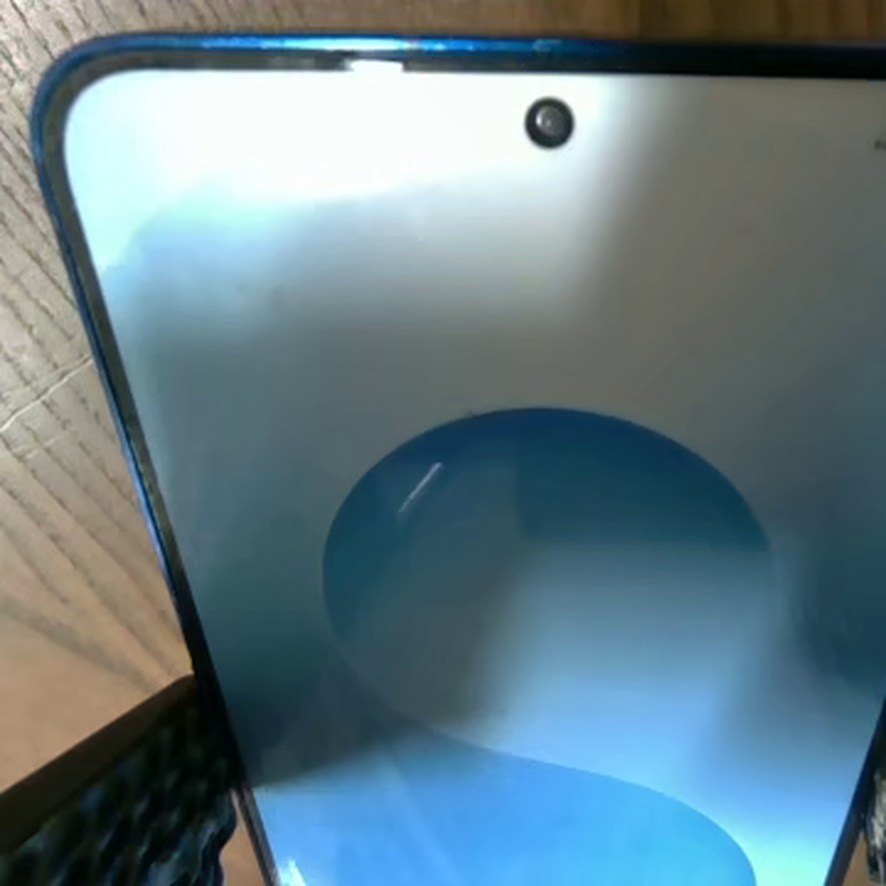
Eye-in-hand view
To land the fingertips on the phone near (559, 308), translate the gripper 0.1 centimeters to the right, 5.3 centimeters up and 0.6 centimeters back.
